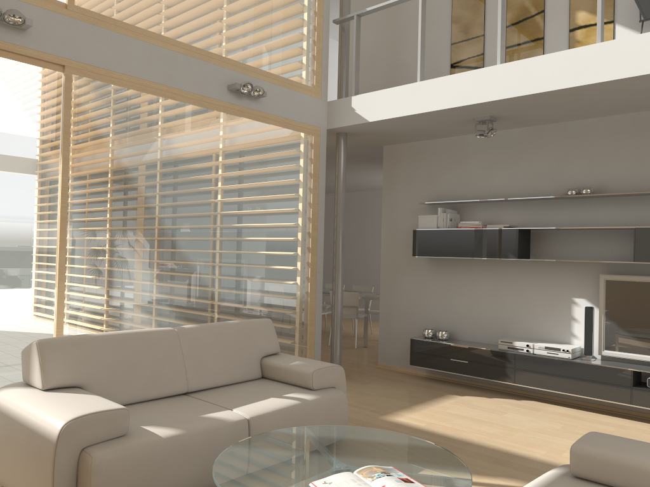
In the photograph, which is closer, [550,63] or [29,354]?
[29,354]

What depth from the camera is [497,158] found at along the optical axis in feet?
19.4

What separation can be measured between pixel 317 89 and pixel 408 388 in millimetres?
3260

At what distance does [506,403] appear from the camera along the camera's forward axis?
17.3 ft

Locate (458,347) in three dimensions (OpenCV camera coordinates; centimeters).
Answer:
(138, 108, 581)

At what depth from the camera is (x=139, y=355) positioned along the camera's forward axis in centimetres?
348

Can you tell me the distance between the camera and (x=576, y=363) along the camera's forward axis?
5026 millimetres

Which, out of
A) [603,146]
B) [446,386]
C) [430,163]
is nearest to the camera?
[603,146]

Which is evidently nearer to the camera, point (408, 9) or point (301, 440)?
point (301, 440)

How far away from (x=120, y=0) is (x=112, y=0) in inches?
2.7

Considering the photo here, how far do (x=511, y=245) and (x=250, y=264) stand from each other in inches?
99.4

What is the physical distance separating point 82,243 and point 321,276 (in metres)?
2.60

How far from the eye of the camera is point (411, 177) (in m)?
6.62

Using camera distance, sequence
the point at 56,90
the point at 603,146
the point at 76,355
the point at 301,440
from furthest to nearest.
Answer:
the point at 603,146
the point at 56,90
the point at 76,355
the point at 301,440

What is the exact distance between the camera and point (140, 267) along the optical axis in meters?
4.43

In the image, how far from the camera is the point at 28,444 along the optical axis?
9.02ft

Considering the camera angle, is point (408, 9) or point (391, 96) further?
point (408, 9)

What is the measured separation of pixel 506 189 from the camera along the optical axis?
5.83 metres

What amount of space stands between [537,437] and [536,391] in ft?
4.41

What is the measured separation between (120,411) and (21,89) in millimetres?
2361

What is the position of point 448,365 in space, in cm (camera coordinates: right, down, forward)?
(129, 128, 588)

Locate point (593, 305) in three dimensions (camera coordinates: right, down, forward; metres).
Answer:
(2.49, 0.57, 5.23)

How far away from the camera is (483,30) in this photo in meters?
6.05
